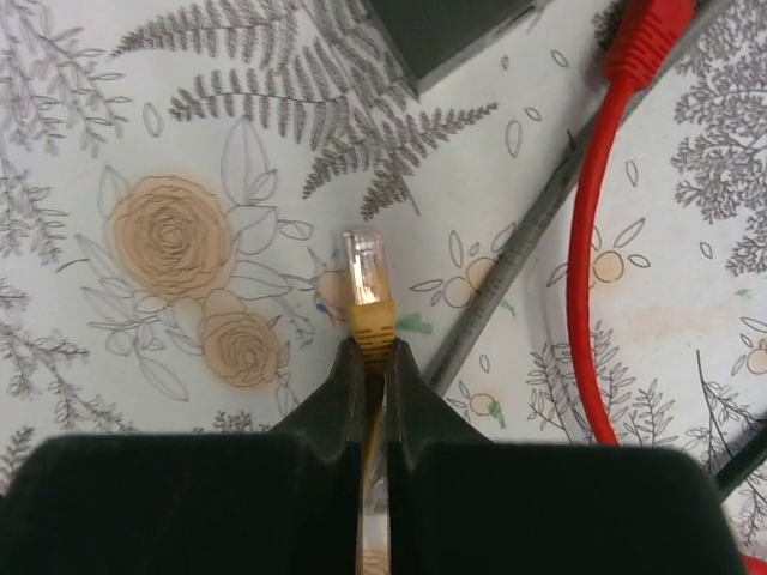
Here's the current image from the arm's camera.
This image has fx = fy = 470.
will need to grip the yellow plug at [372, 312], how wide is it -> I'd estimate 0.011 m.
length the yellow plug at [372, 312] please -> About 0.042 m.
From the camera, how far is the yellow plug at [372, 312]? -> I'd say 0.137 m.
